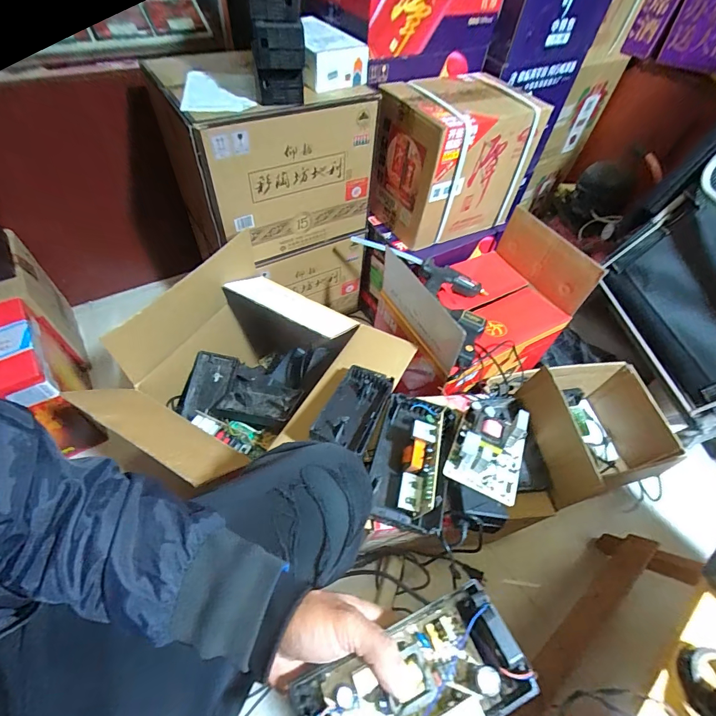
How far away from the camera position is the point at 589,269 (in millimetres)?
821

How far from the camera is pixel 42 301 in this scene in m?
0.85

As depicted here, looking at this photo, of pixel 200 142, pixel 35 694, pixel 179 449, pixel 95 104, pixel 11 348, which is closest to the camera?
pixel 35 694

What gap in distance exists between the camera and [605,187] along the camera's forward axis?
1.19m

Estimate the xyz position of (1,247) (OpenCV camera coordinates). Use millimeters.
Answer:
(-781, -241, 817)

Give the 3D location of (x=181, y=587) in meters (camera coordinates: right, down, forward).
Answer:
(-0.140, 0.183, 0.297)

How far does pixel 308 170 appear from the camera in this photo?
0.77m

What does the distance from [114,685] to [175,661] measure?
4.8cm

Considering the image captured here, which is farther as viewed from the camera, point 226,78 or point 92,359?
point 92,359

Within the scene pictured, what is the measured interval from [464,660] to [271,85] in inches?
31.43

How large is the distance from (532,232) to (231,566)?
0.91 metres

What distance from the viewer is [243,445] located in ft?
2.38

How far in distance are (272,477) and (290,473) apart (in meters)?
0.02

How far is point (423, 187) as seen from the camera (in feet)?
2.67

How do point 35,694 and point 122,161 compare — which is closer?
point 35,694

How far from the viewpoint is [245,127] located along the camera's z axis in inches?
24.57

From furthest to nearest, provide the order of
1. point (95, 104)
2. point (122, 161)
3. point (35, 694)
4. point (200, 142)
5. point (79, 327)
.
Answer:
1. point (79, 327)
2. point (122, 161)
3. point (95, 104)
4. point (200, 142)
5. point (35, 694)

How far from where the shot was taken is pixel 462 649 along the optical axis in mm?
307

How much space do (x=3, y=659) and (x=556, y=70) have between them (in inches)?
56.15

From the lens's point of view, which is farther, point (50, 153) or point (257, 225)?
point (50, 153)

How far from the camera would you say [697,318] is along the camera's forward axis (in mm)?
869

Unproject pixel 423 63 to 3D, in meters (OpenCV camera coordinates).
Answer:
(0.135, -0.608, 0.770)

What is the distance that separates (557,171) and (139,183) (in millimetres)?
1450
